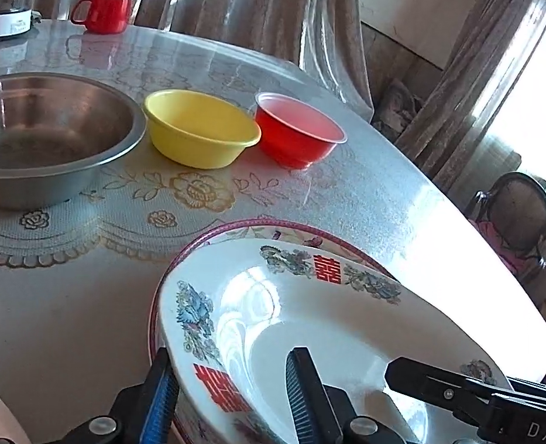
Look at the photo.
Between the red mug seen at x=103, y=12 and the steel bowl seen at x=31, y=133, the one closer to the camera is the steel bowl.
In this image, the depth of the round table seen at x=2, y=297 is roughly 15 centimetres.
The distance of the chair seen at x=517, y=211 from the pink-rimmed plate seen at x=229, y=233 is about 222 centimetres.
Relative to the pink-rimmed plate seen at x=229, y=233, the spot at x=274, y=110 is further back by 23 centimetres.
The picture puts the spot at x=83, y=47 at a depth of 51 centimetres.
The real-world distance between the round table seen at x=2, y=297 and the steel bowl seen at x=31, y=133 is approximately 16 centimetres.
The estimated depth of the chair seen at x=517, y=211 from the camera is 182 centimetres.
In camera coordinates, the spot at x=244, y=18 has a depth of 168 centimetres.
